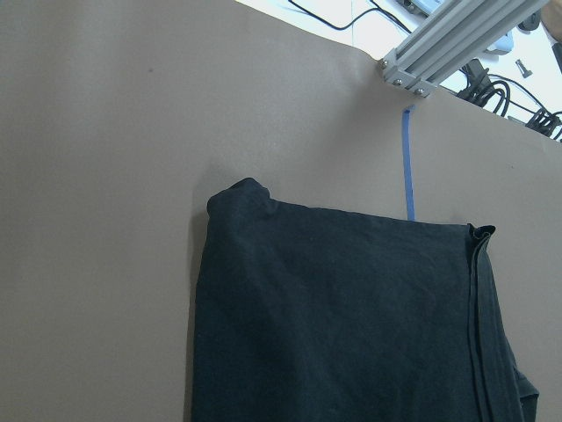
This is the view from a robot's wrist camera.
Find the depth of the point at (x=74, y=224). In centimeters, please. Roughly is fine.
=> 28cm
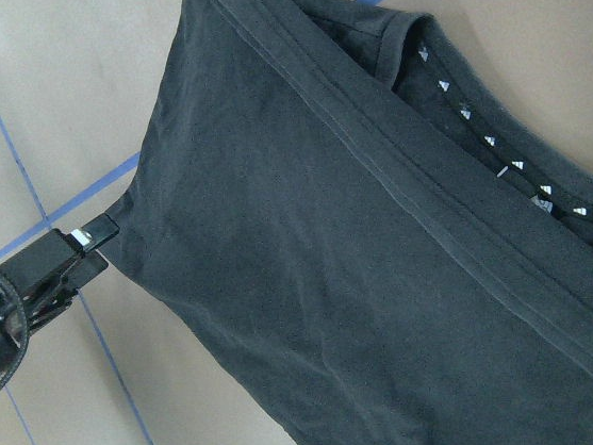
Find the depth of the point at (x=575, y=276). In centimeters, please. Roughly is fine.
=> 26cm
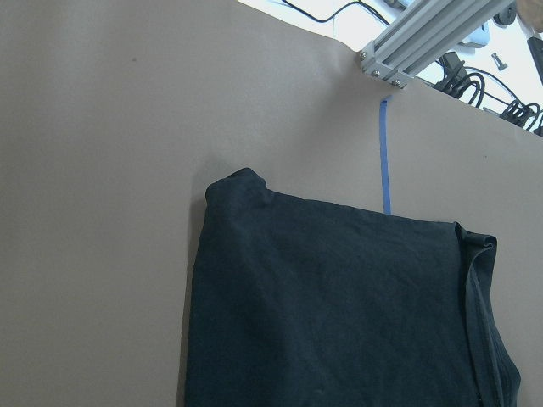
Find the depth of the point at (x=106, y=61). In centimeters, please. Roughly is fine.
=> 33cm
